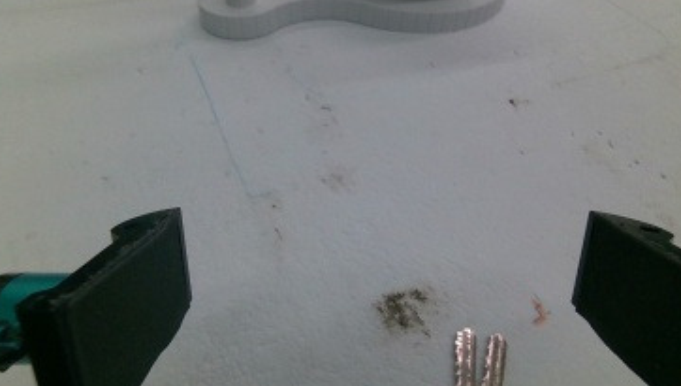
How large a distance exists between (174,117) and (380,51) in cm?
14.3

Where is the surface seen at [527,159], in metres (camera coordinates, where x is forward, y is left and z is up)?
(0.222, -0.102, 0.018)

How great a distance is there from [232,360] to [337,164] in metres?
0.107

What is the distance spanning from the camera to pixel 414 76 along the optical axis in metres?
0.266

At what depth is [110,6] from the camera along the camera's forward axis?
0.305m

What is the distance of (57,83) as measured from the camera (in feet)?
0.809

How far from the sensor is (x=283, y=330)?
155 millimetres

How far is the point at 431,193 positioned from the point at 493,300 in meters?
0.060

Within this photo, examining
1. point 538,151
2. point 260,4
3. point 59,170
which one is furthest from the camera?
point 260,4

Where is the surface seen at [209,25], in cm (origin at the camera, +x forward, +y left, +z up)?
(28.3, 9.0, 11.5)

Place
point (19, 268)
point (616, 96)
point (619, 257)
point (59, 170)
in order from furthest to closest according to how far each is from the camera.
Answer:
1. point (616, 96)
2. point (59, 170)
3. point (19, 268)
4. point (619, 257)

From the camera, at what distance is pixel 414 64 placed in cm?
27.4

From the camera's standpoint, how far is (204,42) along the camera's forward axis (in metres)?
0.282

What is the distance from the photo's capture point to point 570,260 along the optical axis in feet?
0.592

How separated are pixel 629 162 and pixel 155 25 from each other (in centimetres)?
31.6

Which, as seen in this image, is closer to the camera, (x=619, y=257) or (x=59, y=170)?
(x=619, y=257)

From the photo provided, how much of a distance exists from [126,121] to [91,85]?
0.044 m

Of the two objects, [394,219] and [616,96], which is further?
[616,96]

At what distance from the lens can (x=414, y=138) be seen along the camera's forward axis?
0.749 ft

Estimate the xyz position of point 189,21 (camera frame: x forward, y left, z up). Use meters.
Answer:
(0.297, 0.109, 0.124)

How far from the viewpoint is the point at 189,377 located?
0.466 feet

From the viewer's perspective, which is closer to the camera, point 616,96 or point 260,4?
point 616,96

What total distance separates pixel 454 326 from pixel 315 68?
0.182 m
